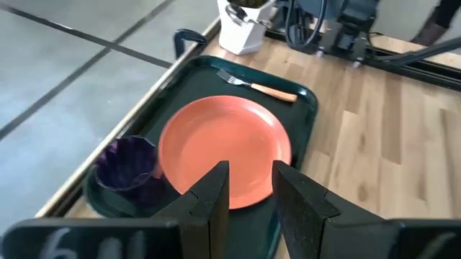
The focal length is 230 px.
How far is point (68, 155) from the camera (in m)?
1.401
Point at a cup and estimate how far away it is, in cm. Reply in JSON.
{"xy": [127, 172], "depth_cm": 40.2}
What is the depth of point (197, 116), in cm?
50.8
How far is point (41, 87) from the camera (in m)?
1.720
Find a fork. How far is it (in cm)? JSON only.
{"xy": [282, 96], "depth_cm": 56.6}
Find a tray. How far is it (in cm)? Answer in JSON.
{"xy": [253, 229], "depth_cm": 39.6}
